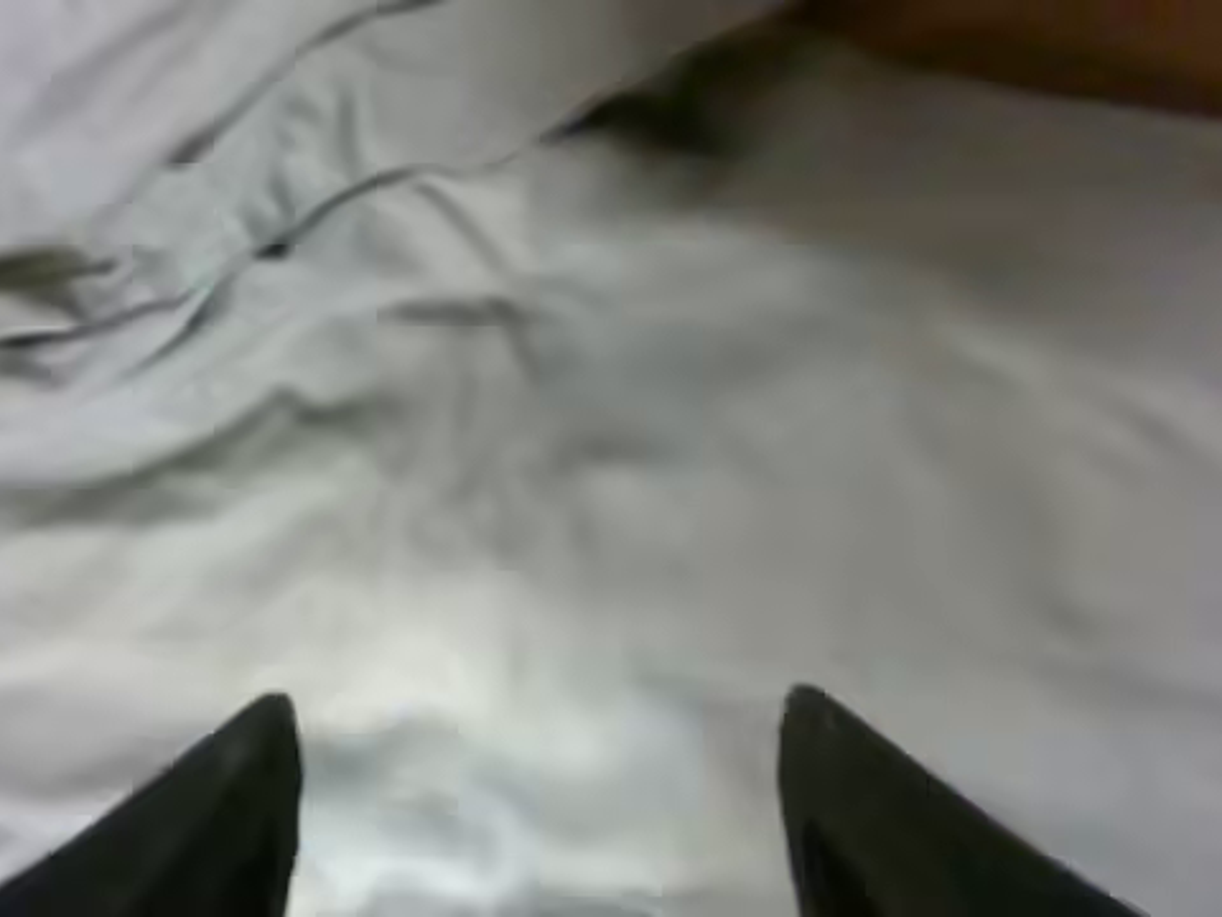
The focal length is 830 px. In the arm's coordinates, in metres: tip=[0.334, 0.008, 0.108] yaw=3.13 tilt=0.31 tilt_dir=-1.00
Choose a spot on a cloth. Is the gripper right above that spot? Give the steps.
Cloth: at (637, 441)
Spot straight below the gripper: (615, 514)
Gap right in the image: about 0.005 m
Gap up in the image: about 0.019 m
Image right, in the arm's axes = (cos(yaw), sin(yaw)) = (cos(3.13), sin(3.13)) = (-1.000, 0.012)
Image up, in the arm's axes = (-sin(yaw), cos(yaw)) = (-0.012, -1.000)
Move = gap right * image right + gap up * image up = 0.005 * (-1.000, 0.012) + 0.019 * (-0.012, -1.000) = (-0.005, -0.019) m
Target = tip + move = (0.334, 0.008) + (-0.005, -0.019) = (0.329, -0.011) m
Length of the move = sqrt((-0.005)^2 + (-0.019)^2) = 0.01965 m
Lined up (within 0.02 m)? 0.01965 < 0.02, so yes
